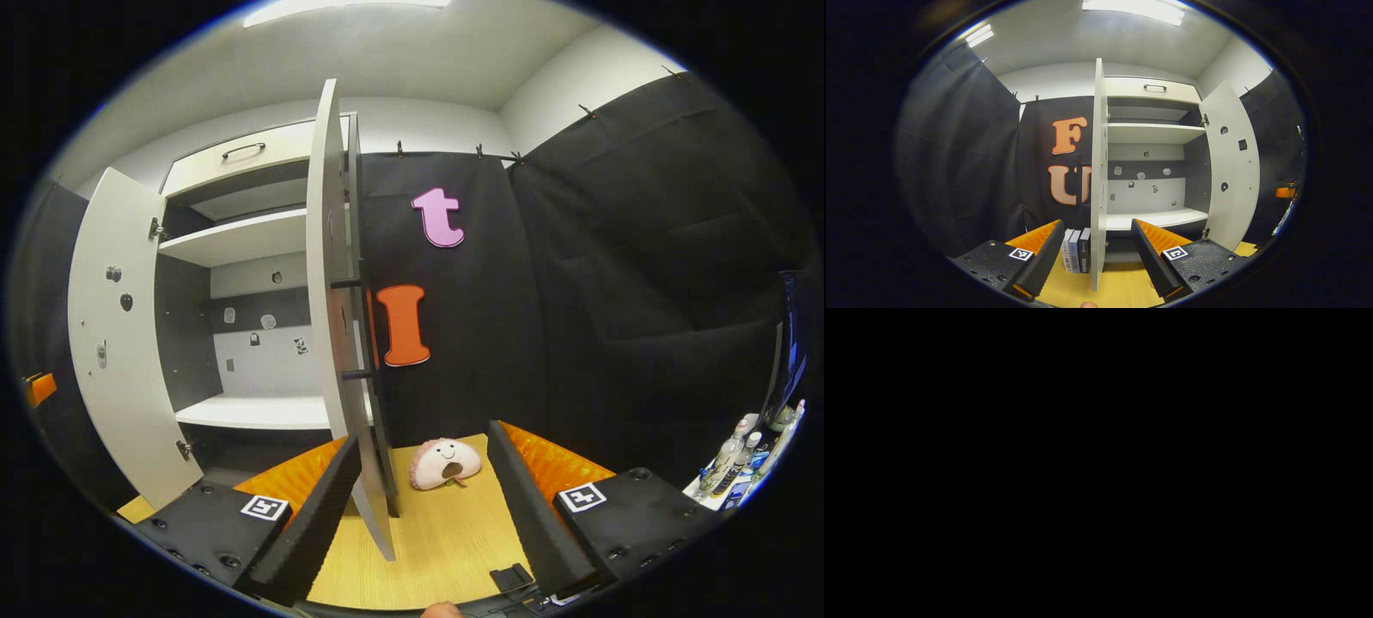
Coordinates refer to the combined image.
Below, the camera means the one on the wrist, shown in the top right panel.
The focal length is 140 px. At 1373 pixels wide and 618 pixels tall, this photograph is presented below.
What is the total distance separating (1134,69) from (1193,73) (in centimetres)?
99.3

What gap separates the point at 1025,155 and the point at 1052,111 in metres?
0.468

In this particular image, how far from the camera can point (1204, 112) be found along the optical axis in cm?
46.7

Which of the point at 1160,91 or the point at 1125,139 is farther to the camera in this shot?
the point at 1125,139

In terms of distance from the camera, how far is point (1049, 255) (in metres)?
0.082

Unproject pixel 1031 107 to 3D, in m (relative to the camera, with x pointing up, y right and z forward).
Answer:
(0.488, -0.599, 1.045)

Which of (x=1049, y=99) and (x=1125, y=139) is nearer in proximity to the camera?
(x=1125, y=139)

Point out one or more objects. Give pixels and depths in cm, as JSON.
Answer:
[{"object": "cabinet", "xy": [1155, 132], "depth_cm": 58.5}]

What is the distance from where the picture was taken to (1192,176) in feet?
2.051

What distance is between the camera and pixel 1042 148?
0.946 m

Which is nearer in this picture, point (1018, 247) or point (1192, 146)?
point (1018, 247)

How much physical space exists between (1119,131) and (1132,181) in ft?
1.099

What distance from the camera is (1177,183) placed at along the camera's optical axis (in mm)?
714

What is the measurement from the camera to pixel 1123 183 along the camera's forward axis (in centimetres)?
74.5

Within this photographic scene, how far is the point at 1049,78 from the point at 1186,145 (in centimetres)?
170.1

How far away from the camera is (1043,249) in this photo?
0.262ft

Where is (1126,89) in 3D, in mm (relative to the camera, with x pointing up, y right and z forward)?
(352, 130, 562)

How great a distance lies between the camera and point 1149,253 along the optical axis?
0.077m
